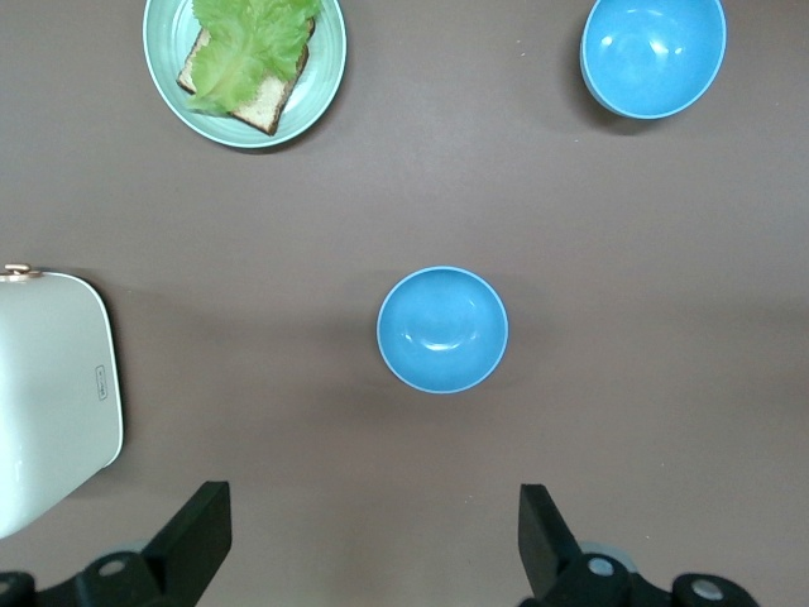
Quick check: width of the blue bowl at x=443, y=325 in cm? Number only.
14.0
